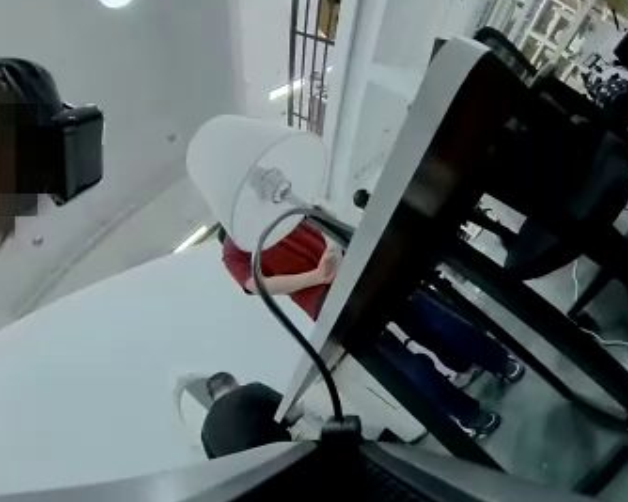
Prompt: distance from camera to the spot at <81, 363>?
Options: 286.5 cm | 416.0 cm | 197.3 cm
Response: 197.3 cm

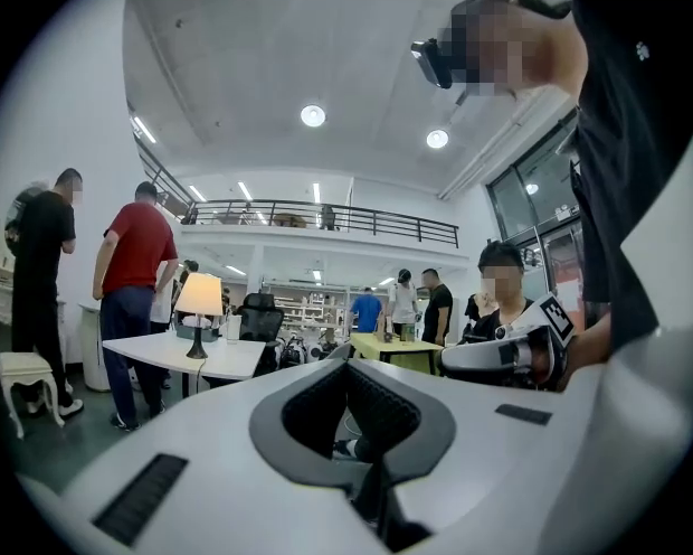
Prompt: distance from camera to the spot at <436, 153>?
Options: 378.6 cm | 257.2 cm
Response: 378.6 cm

